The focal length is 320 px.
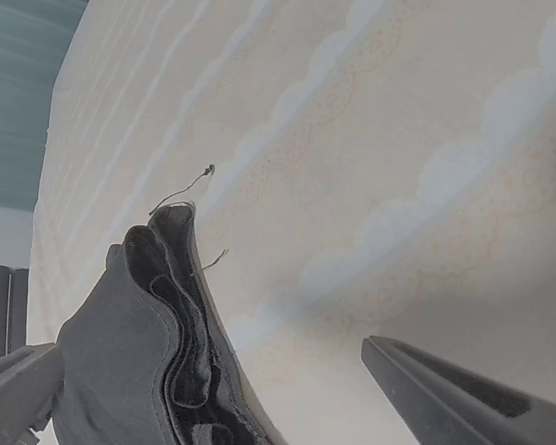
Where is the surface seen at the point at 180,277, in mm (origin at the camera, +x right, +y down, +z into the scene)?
(-53, 31, 175)

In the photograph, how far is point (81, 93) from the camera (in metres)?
0.535

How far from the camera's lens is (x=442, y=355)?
9.3 cm

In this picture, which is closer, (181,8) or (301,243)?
(301,243)

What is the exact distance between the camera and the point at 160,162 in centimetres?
23.1

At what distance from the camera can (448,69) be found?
0.099 metres

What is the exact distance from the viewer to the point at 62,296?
381 millimetres

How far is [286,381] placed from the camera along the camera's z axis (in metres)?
0.128

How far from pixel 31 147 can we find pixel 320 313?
2.121 metres

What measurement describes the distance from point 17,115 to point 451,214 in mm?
2016

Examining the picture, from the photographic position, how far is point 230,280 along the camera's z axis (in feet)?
0.523

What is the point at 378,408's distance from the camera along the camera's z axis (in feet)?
0.333

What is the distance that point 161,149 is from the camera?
0.763 ft

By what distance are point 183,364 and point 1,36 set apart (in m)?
1.726

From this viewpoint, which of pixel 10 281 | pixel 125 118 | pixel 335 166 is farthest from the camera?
pixel 10 281

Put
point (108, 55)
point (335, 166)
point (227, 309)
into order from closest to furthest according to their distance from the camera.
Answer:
point (335, 166), point (227, 309), point (108, 55)

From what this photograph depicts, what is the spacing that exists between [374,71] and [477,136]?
47 millimetres

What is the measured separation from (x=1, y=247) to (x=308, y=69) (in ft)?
7.941

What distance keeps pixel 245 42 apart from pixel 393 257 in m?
0.148

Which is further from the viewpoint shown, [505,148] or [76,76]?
[76,76]

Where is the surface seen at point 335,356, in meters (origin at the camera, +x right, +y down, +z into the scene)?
(0.022, 0.048, 0.116)

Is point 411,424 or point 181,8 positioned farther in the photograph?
point 181,8

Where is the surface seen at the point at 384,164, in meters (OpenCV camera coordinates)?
(0.038, -0.020, 0.114)
